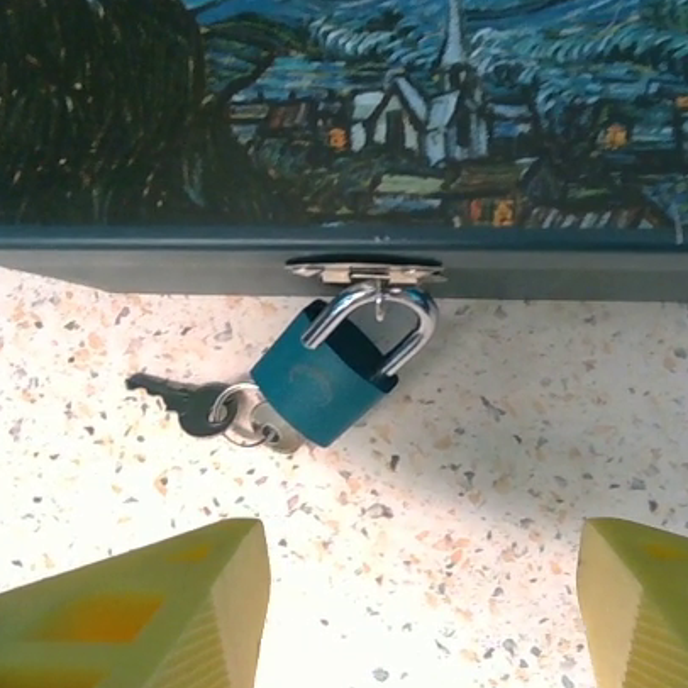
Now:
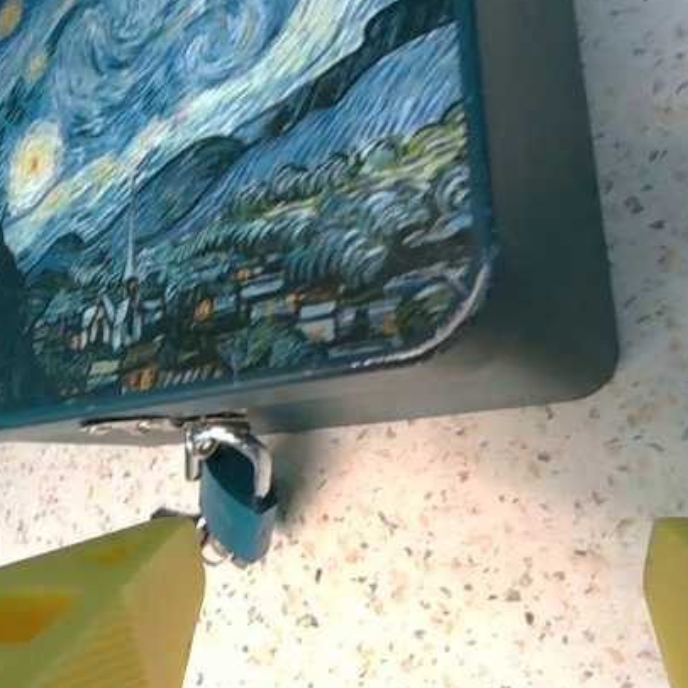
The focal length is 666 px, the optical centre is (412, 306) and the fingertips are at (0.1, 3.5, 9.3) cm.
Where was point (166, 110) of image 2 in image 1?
out of view
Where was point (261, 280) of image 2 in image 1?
out of view
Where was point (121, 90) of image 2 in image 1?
out of view
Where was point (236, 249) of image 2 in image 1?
[671, 68]
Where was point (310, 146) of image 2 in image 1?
out of view
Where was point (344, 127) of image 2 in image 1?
out of view
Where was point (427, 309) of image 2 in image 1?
out of view
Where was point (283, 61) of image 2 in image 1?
out of view
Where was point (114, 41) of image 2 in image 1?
out of view
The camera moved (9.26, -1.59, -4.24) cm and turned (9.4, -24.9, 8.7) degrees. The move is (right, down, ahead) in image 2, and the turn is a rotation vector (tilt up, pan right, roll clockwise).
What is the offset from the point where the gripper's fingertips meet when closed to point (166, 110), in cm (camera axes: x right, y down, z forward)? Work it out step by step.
Match in image 1: out of view, so can't triangulate
Estimated depth ≈ 13.0 cm
Right of the camera = (x − centre x) × depth ÷ focal length = (166 − 412) × 13.0 ÷ 666 = -4.8 cm
Down from the camera = (y − centre y) × depth ÷ focal length = (110 − 306) × 13.0 ÷ 666 = -3.8 cm
From the fingertips = (right, down, depth) − fingertips = (-4.8, -3.8, 13.0) − (0.1, 3.5, 9.3) = (-4.9, -7.3, 3.7) cm
Between the fingers? no
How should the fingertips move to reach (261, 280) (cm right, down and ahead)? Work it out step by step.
Match in image 1: out of view, so can't triangulate
Estimated depth ≈ 10.6 cm
Right of the camera = (x − centre x) × depth ÷ focal length = (261 − 412) × 10.6 ÷ 666 = -2.4 cm
Down from the camera = (y − centre y) × depth ÷ focal length = (280 − 306) × 10.6 ÷ 666 = -0.4 cm
From the fingertips = (right, down, depth) − fingertips = (-2.4, -0.4, 10.6) − (0.1, 3.5, 9.3) = (-2.5, -3.9, 1.3) cm
Between the fingers? no
